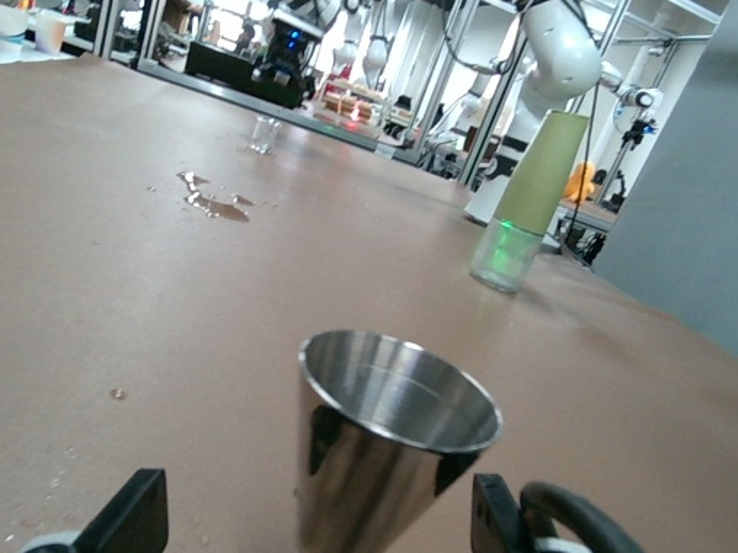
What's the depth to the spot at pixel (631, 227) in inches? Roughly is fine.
I'd say 79 in.
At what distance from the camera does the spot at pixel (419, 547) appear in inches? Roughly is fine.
10 in or so.
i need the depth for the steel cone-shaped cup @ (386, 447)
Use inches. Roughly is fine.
It's about 4 in away.
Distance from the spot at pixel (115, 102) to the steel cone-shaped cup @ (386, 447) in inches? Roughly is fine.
Around 43 in.
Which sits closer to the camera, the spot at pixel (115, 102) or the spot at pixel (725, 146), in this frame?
The spot at pixel (115, 102) is in front.
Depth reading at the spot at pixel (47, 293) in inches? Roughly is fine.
About 13 in.
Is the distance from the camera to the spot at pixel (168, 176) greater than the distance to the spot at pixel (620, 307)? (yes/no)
No.
